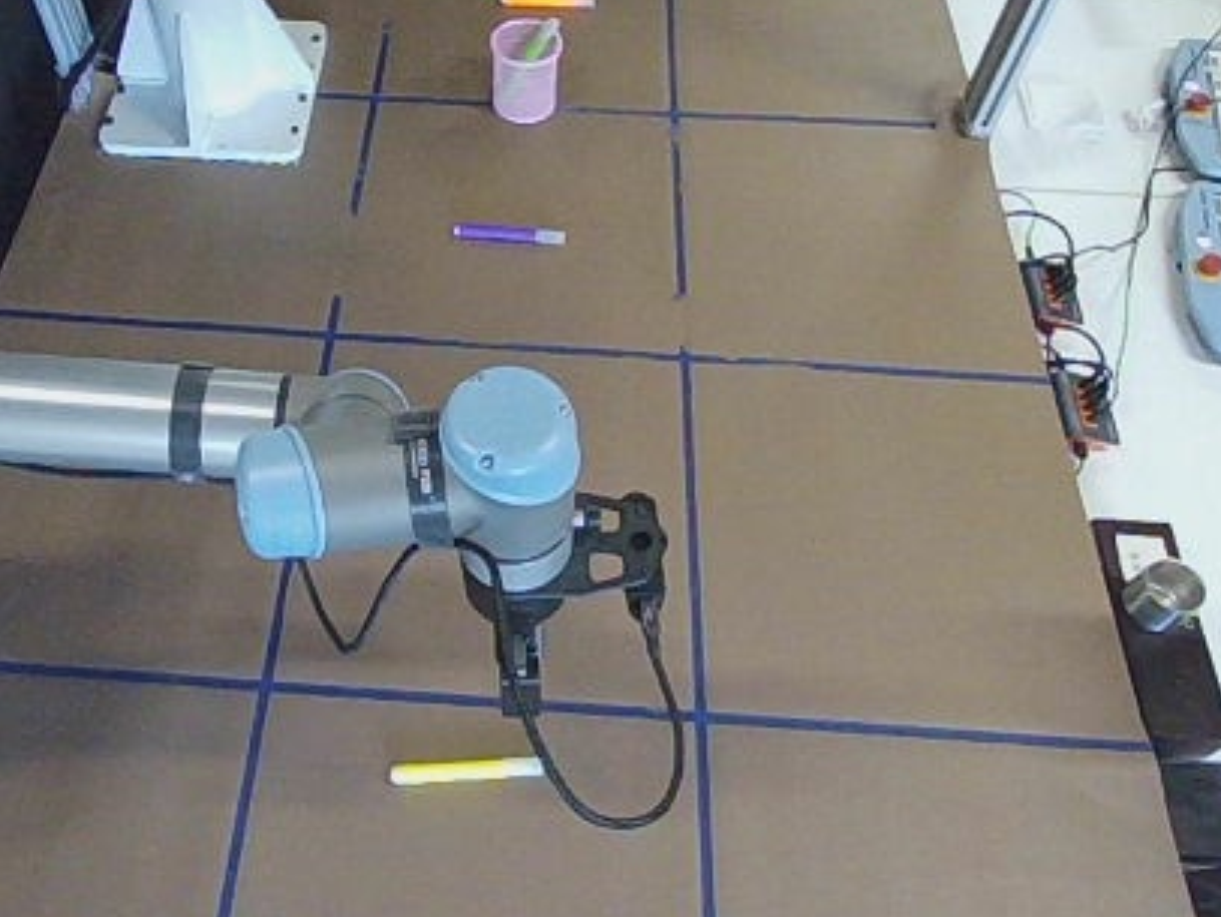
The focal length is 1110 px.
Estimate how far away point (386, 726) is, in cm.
100.2
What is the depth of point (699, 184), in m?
1.398
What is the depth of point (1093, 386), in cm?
129.8
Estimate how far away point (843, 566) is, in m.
1.092
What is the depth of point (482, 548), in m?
0.637
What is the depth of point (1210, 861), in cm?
102.8
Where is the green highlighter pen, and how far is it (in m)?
(545, 34), 1.425 m
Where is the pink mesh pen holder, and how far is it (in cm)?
(524, 67), 138.0 cm
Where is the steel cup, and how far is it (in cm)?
(1159, 593), 108.2 cm
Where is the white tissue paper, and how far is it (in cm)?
(1045, 100), 162.3 cm
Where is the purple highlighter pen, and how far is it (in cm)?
(539, 236), 134.0 cm
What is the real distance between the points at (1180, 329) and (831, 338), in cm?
49.7
